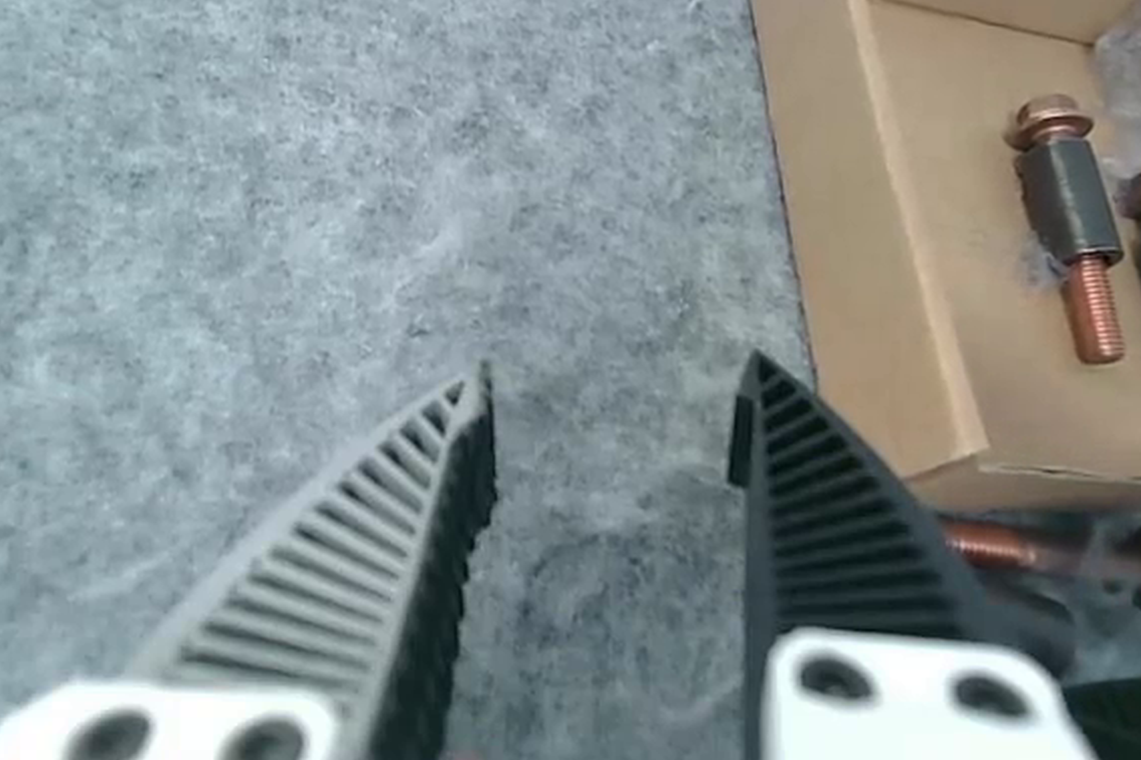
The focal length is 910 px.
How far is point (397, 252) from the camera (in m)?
0.192
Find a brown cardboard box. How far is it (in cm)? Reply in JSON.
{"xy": [924, 1], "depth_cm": 27.5}
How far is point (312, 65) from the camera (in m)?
0.209
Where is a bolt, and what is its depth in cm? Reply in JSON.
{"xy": [1057, 192], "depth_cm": 24.9}
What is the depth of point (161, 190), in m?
0.184
